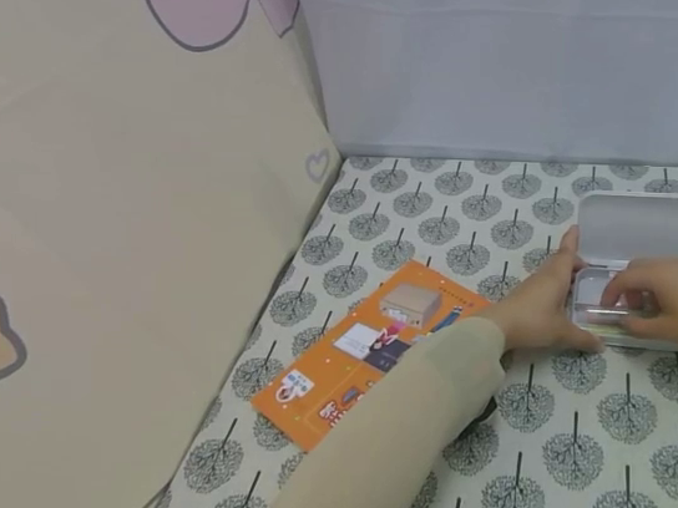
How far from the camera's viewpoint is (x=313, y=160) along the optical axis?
2.544ft

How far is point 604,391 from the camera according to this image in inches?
20.03

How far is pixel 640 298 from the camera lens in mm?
513

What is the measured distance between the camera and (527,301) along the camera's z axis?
49.1 cm

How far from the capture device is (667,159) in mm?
653

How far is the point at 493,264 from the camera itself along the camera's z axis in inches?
25.25

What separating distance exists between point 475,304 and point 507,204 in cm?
16.9

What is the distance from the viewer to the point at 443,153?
2.552ft

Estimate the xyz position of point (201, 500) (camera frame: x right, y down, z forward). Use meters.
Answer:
(-0.107, 0.225, 0.567)

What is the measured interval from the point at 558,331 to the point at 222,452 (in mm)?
320

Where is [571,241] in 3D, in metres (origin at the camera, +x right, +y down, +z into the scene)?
(0.223, -0.011, 0.549)

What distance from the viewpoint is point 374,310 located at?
632 millimetres

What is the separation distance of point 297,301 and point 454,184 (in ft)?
0.81

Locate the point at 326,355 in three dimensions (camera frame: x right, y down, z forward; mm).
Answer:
(-8, 109, 612)

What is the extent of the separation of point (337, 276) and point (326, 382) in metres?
0.15

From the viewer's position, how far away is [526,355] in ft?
1.82
